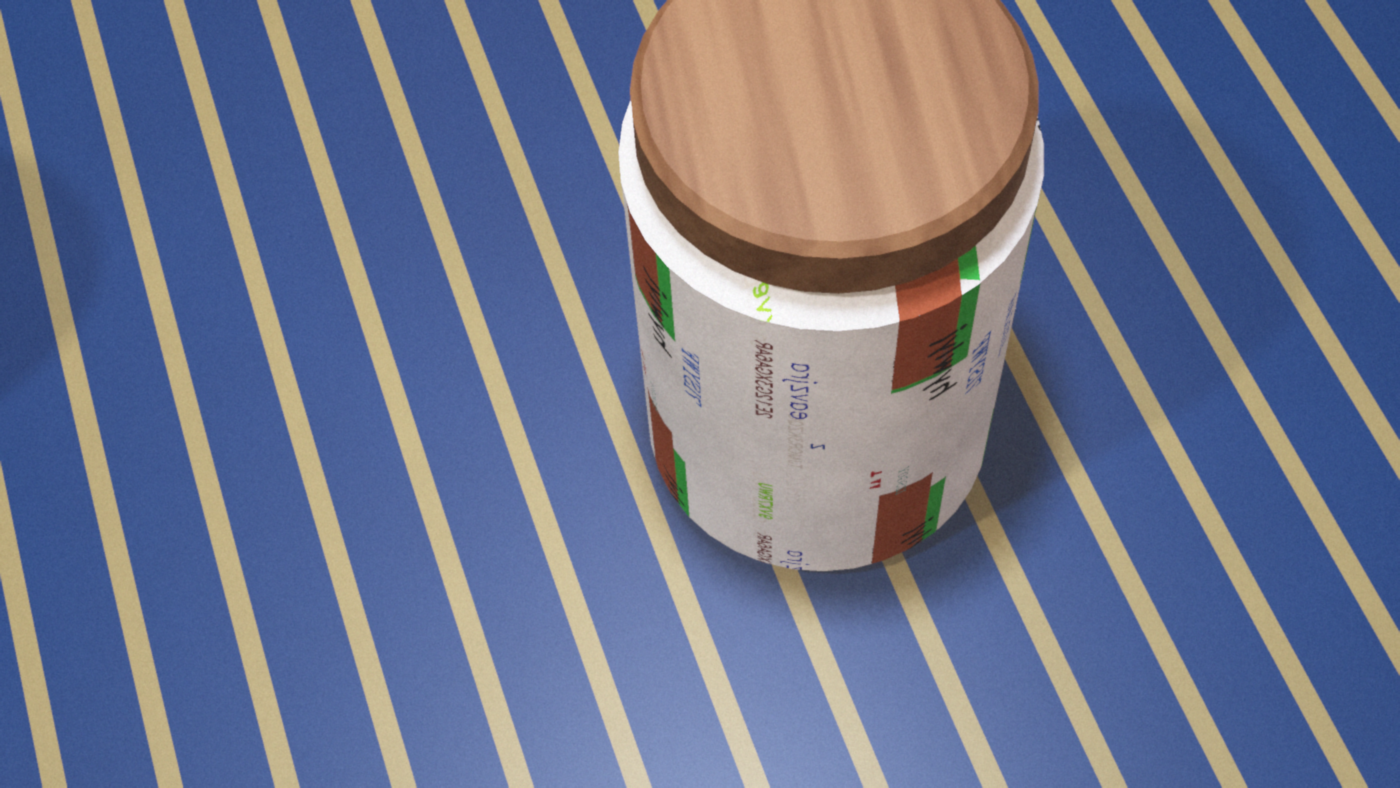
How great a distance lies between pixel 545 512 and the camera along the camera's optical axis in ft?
1.446

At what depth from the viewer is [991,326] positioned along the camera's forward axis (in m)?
0.362

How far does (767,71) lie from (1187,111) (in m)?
0.188

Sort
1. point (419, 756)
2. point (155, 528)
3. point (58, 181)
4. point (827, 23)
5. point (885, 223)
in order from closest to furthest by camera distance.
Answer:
point (885, 223) < point (827, 23) < point (419, 756) < point (155, 528) < point (58, 181)

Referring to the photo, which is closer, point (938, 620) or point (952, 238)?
point (952, 238)

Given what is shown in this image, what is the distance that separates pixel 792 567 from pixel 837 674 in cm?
2.5

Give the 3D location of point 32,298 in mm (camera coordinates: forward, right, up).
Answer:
(473, -162, 23)

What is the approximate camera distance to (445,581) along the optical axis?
1.421 ft

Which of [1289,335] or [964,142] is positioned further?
[1289,335]

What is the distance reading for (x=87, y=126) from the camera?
497 millimetres

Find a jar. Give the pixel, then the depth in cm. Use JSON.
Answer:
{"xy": [827, 261], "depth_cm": 32.3}

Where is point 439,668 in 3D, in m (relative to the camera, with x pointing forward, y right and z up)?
(0.423, -0.056, -0.060)

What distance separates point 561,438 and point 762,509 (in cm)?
6.6

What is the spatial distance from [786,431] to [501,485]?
0.318ft

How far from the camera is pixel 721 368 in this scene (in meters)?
0.359

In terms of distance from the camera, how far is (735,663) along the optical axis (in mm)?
422

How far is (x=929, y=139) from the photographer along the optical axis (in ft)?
1.084

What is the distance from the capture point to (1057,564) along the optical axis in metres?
0.431
